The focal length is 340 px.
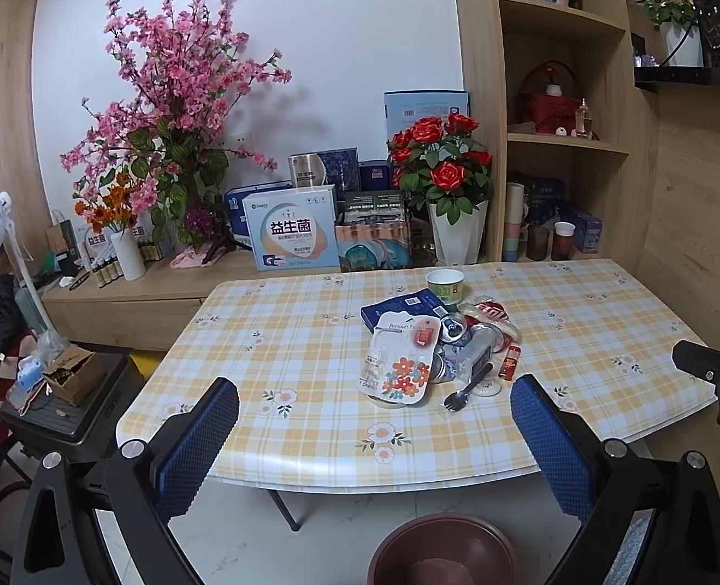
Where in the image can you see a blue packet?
[401, 308]

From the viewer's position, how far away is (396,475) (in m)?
0.397

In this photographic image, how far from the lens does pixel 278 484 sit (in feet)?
1.347

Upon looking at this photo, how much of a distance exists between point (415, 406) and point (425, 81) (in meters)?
1.013

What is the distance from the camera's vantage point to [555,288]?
0.734 meters

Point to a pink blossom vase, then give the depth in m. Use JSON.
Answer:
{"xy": [172, 99], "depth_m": 0.807}

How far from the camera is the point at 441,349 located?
54.4cm

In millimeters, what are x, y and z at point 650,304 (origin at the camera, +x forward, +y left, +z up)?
(609, -725, -38)

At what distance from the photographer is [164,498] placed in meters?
0.060

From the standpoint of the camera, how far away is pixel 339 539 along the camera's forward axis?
699 mm

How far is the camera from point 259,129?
1.084 m

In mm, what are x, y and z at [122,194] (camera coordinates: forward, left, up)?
(982, 888, 352)

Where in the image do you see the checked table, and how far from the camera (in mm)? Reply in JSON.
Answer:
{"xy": [292, 334], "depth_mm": 681}

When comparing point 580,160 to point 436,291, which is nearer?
point 436,291

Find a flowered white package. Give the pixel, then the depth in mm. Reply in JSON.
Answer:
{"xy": [400, 359], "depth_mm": 524}

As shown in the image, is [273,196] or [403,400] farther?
[273,196]

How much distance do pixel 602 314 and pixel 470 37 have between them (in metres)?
0.866

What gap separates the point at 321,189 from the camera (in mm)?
913

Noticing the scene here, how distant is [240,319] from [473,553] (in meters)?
0.752

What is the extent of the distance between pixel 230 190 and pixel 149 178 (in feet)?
1.352

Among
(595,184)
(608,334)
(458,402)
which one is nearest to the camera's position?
(458,402)

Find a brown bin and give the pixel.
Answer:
[442, 569]

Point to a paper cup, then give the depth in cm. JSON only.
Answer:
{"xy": [446, 283], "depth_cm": 68.0}
